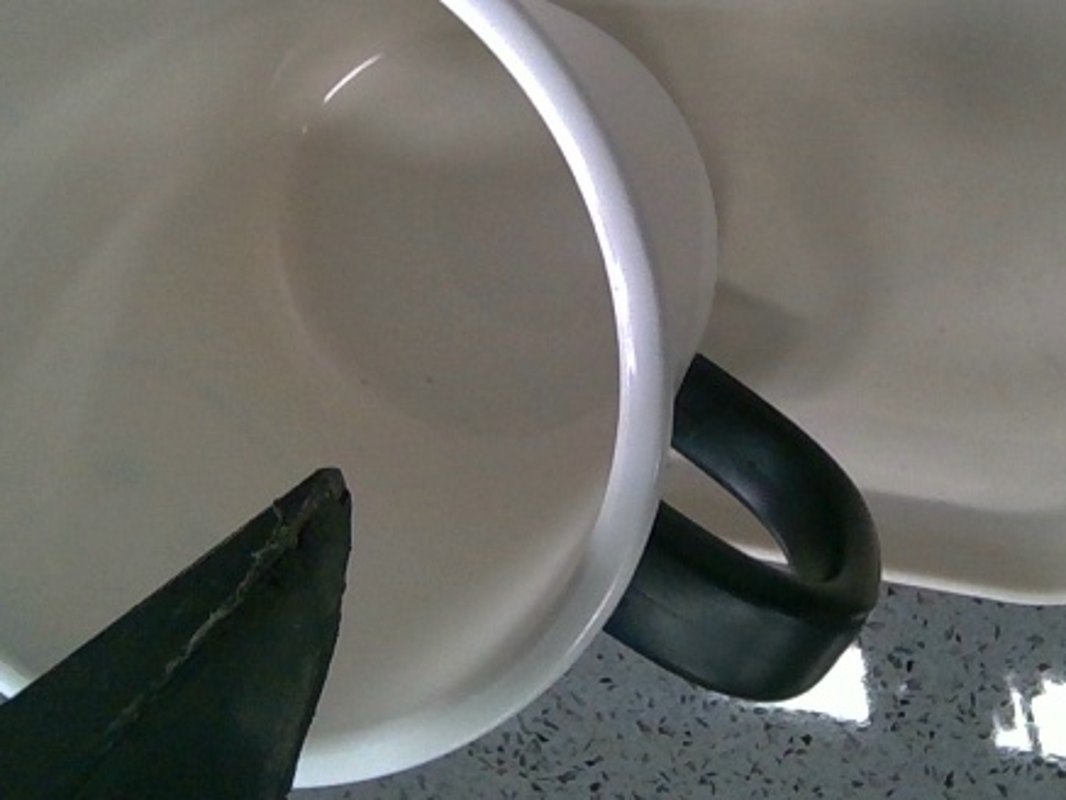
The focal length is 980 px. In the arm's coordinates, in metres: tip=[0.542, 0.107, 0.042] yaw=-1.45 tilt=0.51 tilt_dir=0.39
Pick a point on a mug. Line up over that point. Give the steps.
Mug: at (269, 198)
Where the gripper would land: (769, 425)
Offset right in the image ≈ -0.092 m
Offset up in the image ≈ 0.034 m
Image right, in the arm's axes = (cos(yaw), sin(yaw)) = (cos(-1.45), sin(-1.45)) = (0.121, -0.993)
Image up, in the arm's axes = (-sin(yaw), cos(yaw)) = (0.993, 0.121)
Move = offset right * image right + offset up * image up = -0.092 * (0.121, -0.993) + 0.034 * (0.993, 0.121) = (0.023, 0.095) m
Target = tip + move = (0.542, 0.107) + (0.023, 0.095) = (0.565, 0.202) m
Length of the move = sqrt(0.023^2 + 0.095^2) = 0.098 m
Lined up already (within 0.02 m)? 0.098 >= 0.02, so no
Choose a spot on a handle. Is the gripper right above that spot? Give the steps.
Handle: at (752, 628)
Where the gripper would land: (769, 425)
Offset right in the image ≈ 0.000 m
Offset up in the image ≈ -0.015 m
Image right, in the arm's axes = (cos(yaw), sin(yaw)) = (cos(-1.45), sin(-1.45)) = (0.121, -0.993)
Image up, in the arm's axes = (-sin(yaw), cos(yaw)) = (0.993, 0.121)
Move = offset right * image right + offset up * image up = 0.000 * (0.121, -0.993) + (-0.015) * (0.993, 0.121) = (-0.015, -0.002) m
Target = tip + move = (0.542, 0.107) + (-0.015, -0.002) = (0.527, 0.105) m
Length of the move = sqrt((-0.015)^2 + (-0.002)^2) = 0.015 m
Lined up (within 0.02 m)? 0.015 < 0.02, so yes
